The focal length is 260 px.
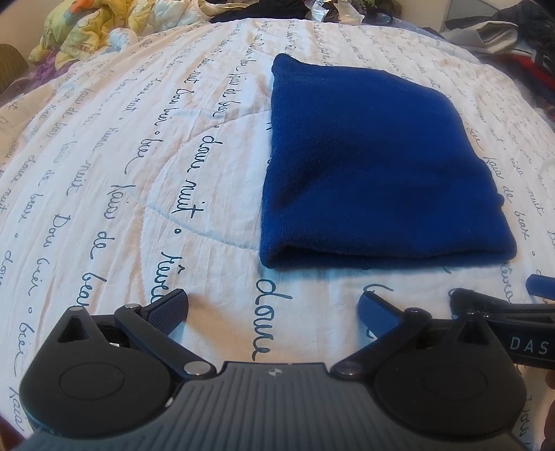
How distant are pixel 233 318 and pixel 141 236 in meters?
0.088

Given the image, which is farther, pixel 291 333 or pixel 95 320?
pixel 291 333

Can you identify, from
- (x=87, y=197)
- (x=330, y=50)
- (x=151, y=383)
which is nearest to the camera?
(x=151, y=383)

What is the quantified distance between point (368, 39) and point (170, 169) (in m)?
0.565

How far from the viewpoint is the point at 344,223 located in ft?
0.491

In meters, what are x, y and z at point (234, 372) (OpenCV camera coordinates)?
(-0.010, 0.037, 0.060)

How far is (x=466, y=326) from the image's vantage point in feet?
0.234

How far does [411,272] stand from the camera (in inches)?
6.04

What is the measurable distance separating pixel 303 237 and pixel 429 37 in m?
0.892

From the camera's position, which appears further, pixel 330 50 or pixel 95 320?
pixel 330 50

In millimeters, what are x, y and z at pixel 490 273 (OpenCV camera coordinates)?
(173, 33, 149)

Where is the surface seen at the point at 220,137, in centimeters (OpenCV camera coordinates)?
(-4.9, -8.6, 22.1)

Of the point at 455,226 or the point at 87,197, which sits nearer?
the point at 455,226

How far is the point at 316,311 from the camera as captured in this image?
0.464 ft

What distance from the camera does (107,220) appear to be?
17.2 centimetres

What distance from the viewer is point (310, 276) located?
0.502 ft

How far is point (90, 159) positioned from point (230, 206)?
0.175 metres

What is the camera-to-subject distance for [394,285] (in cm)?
14.9

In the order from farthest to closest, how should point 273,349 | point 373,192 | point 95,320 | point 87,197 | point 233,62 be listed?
1. point 233,62
2. point 87,197
3. point 373,192
4. point 273,349
5. point 95,320

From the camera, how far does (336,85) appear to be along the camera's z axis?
22.2 centimetres

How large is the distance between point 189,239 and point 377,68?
1.303 ft

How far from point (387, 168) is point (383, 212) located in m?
0.038

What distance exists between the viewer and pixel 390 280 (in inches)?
5.95
